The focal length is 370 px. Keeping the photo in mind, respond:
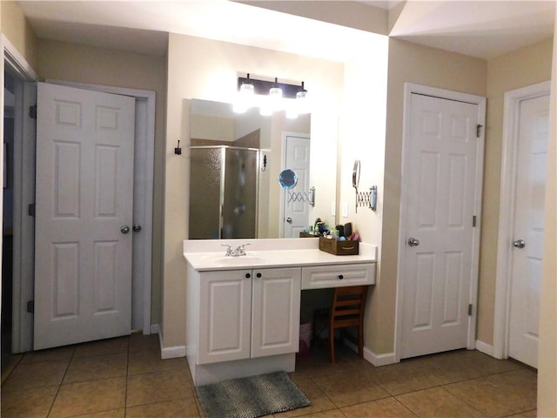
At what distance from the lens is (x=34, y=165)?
2.74 m

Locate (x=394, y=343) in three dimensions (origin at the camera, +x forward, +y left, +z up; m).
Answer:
(2.74, -0.87, -1.00)

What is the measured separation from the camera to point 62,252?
111 inches

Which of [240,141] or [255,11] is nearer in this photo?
[255,11]

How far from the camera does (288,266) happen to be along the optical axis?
2.44m

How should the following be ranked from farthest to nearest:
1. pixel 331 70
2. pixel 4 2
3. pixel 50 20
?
pixel 331 70
pixel 50 20
pixel 4 2

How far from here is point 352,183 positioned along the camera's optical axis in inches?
117

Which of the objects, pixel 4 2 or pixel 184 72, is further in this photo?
pixel 184 72

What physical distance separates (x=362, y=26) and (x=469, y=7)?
2.13 feet

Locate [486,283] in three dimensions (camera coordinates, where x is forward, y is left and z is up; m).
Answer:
(2.96, -1.67, -0.60)

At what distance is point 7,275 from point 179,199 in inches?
80.9

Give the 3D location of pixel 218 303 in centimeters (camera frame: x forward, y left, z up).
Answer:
(229, 38, -59)

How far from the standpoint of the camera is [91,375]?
2459 mm

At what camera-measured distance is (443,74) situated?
111 inches

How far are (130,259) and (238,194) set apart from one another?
1098mm

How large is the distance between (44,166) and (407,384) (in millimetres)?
3005

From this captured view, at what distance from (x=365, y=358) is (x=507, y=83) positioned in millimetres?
2371

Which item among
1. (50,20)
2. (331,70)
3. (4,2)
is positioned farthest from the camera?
(331,70)

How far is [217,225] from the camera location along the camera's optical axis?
9.15ft

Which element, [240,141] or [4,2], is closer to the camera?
[4,2]

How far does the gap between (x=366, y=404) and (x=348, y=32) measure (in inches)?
95.1

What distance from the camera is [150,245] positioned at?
3156 millimetres

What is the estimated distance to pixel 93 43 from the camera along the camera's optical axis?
113 inches
